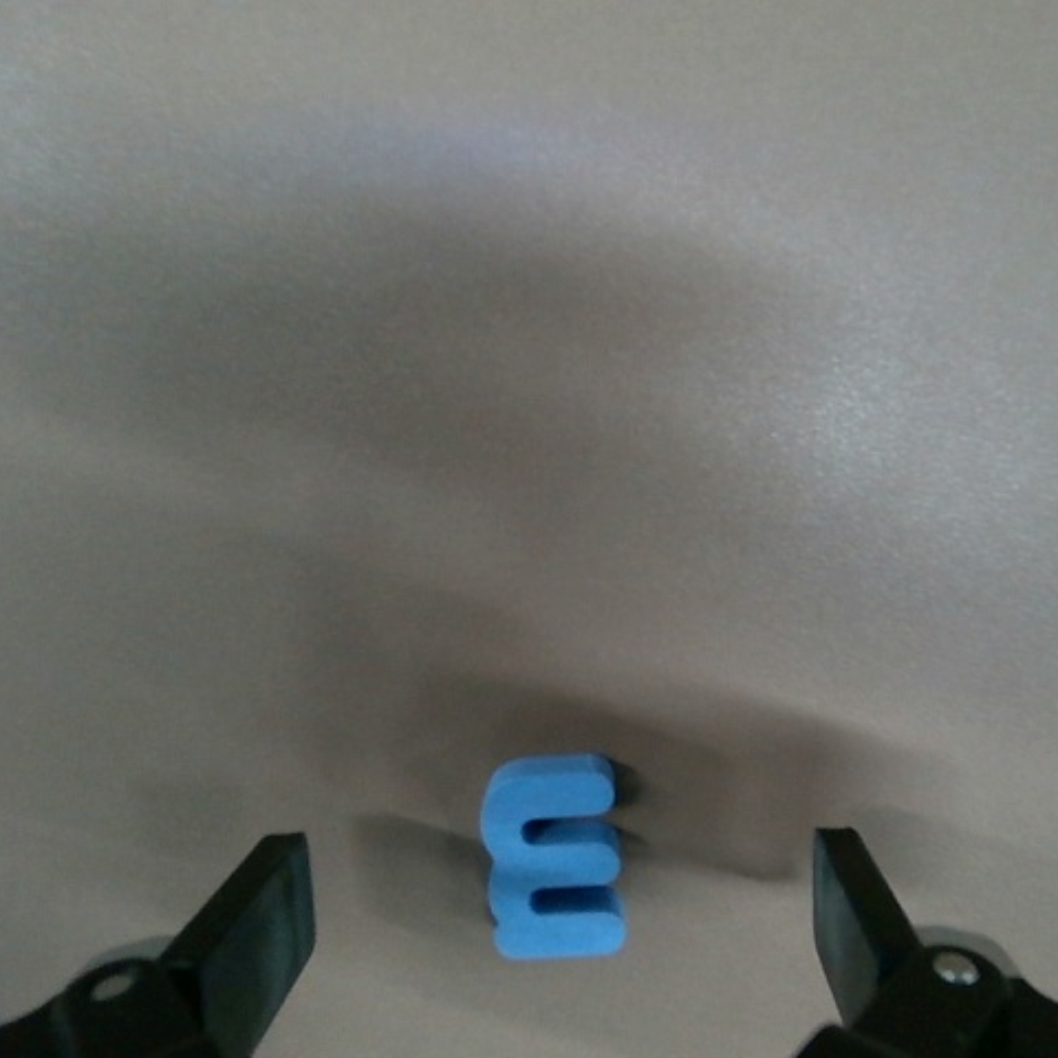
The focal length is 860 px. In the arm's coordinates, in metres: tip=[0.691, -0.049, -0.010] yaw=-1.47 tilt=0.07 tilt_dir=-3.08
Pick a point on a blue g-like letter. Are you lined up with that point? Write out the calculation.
Blue g-like letter: at (554, 902)
Spot straight below the gripper: (564, 842)
Offset right in the image ≈ -0.002 m
Offset up in the image ≈ -0.007 m
Image right, in the arm's axes = (cos(yaw), sin(yaw)) = (cos(-1.47), sin(-1.47)) = (0.101, -0.995)
Image up, in the arm's axes = (-sin(yaw), cos(yaw)) = (0.995, 0.101)
Move = offset right × image right + offset up × image up = -0.002 × (0.101, -0.995) + (-0.007) × (0.995, 0.101) = (-0.007, 0.001) m
New position = tip + move = (0.691, -0.049) + (-0.007, 0.001) = (0.684, -0.048) m
Distance to move = √((-0.007)² + 0.001²) = 0.007 m
Lined up (within 0.02 m)? 0.007 < 0.02, so yes
